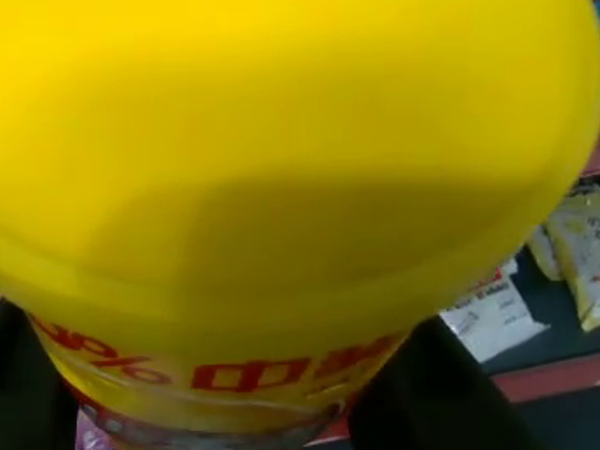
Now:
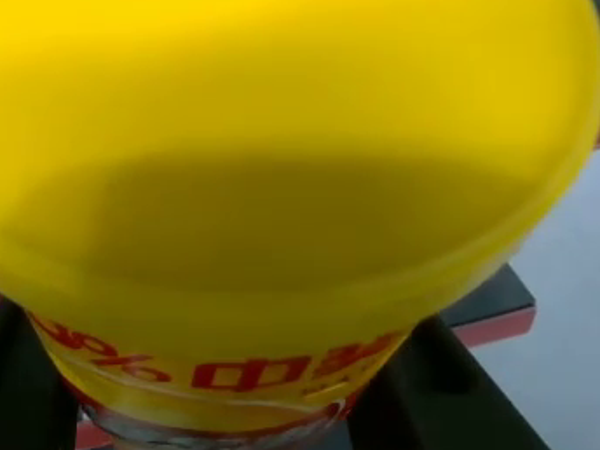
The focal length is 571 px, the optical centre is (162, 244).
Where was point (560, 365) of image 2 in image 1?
out of view
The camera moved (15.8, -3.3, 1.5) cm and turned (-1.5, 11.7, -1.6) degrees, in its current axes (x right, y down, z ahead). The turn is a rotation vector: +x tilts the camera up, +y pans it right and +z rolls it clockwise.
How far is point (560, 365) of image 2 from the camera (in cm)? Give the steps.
Match in image 1: out of view, so can't triangulate
Depth ≈ 127.5 cm
